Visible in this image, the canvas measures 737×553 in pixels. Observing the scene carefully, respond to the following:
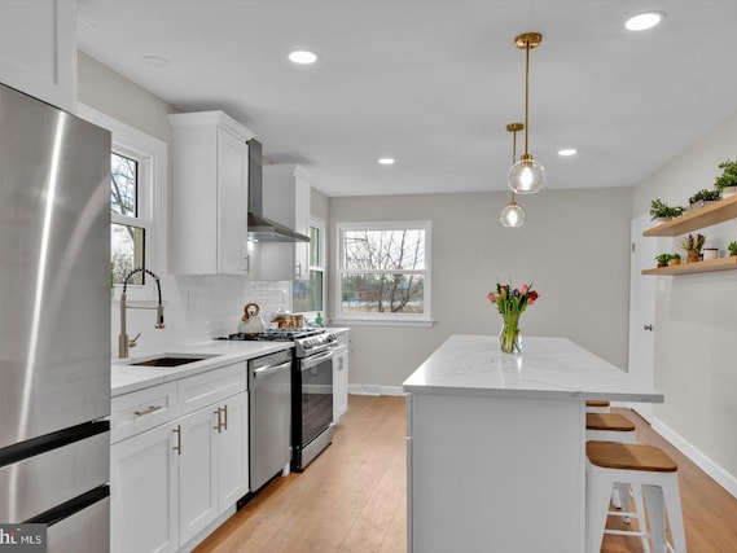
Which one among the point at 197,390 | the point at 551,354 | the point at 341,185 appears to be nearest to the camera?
the point at 197,390

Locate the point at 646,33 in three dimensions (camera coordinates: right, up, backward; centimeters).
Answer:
(127, 111, -244)

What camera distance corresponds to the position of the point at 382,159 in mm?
4863

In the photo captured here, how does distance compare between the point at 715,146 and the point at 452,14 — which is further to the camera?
the point at 715,146

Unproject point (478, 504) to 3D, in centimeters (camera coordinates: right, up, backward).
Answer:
(43, -90, -211)

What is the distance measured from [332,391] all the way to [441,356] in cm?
185

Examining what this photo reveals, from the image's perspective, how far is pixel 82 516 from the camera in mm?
1570

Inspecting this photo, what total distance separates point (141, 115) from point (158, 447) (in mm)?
1903

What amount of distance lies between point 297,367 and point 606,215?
4.10 meters

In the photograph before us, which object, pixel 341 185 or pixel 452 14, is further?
pixel 341 185

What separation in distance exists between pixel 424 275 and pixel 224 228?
11.4 feet

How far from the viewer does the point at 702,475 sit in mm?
3742

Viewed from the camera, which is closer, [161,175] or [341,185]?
[161,175]

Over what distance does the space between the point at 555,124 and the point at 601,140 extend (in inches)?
24.4

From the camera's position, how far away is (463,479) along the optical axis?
2129mm

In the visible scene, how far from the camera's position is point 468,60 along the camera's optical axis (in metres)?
2.76

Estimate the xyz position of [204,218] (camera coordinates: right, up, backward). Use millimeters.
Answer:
(-1028, 365, -3364)

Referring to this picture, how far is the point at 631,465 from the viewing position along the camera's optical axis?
1993 millimetres

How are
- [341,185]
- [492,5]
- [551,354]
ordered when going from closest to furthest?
[492,5] < [551,354] < [341,185]

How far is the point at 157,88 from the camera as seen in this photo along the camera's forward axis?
10.4 ft

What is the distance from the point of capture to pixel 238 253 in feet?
12.0

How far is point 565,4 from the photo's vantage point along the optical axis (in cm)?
221

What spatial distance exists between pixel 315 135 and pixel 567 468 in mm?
2979
